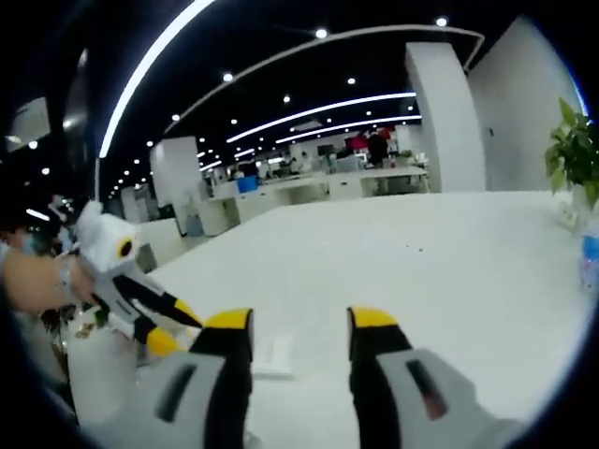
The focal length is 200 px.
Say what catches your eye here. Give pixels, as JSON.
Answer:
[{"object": "plant", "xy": [578, 154]}]

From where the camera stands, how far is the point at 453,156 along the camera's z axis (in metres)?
1.64

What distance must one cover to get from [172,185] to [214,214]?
132.2 centimetres

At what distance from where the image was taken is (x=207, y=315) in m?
0.27

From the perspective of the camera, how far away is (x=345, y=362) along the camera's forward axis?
16.2 centimetres

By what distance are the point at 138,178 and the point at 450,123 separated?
671.6 cm

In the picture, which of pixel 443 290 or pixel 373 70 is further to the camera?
pixel 373 70

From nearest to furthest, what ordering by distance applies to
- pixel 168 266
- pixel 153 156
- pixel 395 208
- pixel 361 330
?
pixel 361 330 < pixel 168 266 < pixel 395 208 < pixel 153 156

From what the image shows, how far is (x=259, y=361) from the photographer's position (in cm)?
18.0

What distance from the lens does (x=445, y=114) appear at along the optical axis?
150.8cm

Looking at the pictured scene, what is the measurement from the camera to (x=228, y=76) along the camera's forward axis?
2.20 metres

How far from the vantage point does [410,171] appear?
203.8cm

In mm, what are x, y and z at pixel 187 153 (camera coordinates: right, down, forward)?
(-2599, -1600, 3784)

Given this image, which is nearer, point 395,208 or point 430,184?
point 395,208

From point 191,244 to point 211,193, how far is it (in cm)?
112.7

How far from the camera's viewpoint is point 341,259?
15.32 inches

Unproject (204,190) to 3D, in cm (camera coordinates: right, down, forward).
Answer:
(-191.7, -65.7, 355.6)

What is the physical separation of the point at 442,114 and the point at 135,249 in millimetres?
2587
